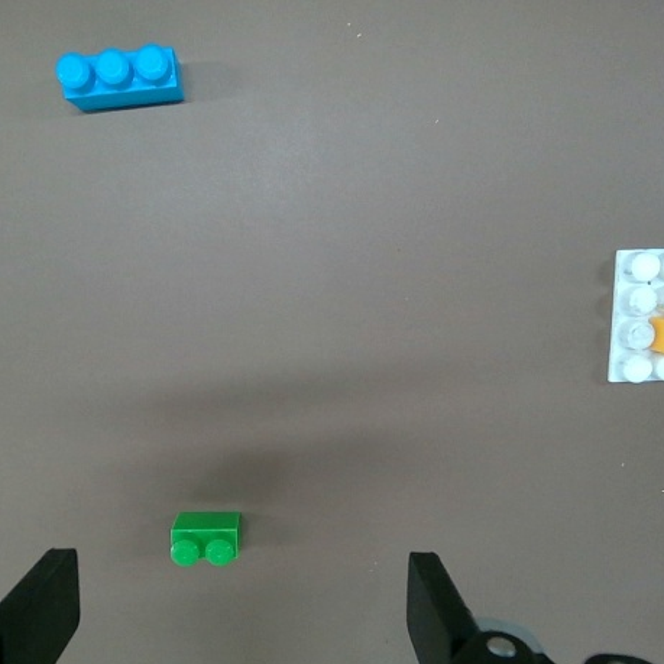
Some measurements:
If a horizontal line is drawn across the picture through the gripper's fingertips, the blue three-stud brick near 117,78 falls above it.
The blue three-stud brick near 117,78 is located 42 cm from the end effector's fingertips.
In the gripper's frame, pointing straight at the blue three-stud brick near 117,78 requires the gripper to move up.
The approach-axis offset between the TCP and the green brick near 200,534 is 35 cm.
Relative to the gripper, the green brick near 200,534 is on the left.
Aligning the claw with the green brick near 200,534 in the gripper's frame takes 7 cm left and 14 cm down.
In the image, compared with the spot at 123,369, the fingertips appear lower.
